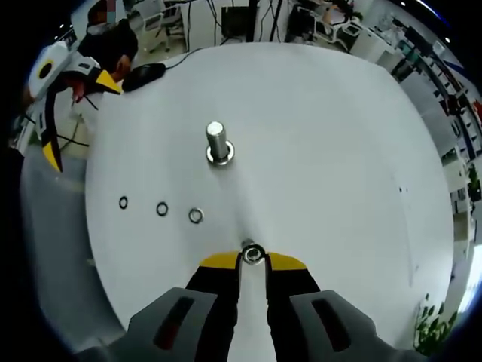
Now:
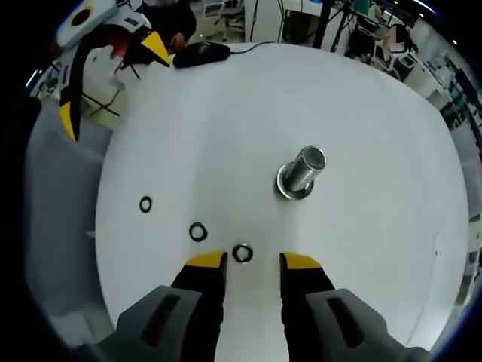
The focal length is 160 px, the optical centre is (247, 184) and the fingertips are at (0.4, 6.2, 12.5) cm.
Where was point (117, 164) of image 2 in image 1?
[96, 180]
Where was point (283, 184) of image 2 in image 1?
[212, 156]
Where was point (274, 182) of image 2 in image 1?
[207, 158]
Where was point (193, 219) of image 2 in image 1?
[159, 201]
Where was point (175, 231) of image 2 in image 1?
[148, 216]
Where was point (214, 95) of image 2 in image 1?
[158, 108]
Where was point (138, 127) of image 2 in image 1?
[105, 149]
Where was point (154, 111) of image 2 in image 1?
[115, 133]
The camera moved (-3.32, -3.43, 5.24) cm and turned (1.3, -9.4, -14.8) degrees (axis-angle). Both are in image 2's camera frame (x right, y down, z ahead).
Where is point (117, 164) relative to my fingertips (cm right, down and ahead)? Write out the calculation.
Match in image 1: (96, 180)
Lens distortion: too large to triangulate
Depth ≈ 17.2 cm
Right of the camera ≈ -18.5 cm
Down from the camera ≈ -2.9 cm
From the fingertips = (right, down, depth) − fingertips = (-18.5, -2.9, 17.2) − (0.4, 6.2, 12.5) = (-18.9, -9.1, 4.7) cm
Between the fingers? no
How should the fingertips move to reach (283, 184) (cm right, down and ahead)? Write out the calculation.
Match in image 1: (212, 156)
Lens distortion: small
Without the rotation = (212, 156) rotated by (-1.3, 9.4, 14.8) degrees = (246, 156)
Disparity in x = 246 − 283 = -37 px
Pixels from centre = 246 − 247 = -1 px
Depth = (focal length × move right − pixels from centre × move ahead) ÷ disparity = (160 × (-3.32) − (-1) × 5.24) ÷ (-37) = (-531.2 − (-5.24)) ÷ (-37) = -525.96 ÷ (-37) = 14.2 cm
Right of the camera = (x − centre x) × depth ÷ focal length = (283 − 247) × 14.2 ÷ 160 = 3.2 cm
Down from the camera = (y − centre y) × depth ÷ focal length = (184 − 184) × 14.2 ÷ 160 = 0.0 cm
From the fingertips = (right, down, depth) − fingertips = (3.2, 0.0, 14.2) − (0.4, 6.2, 12.5) = (2.8, -6.2, 1.7) cm
Between the fingers? no
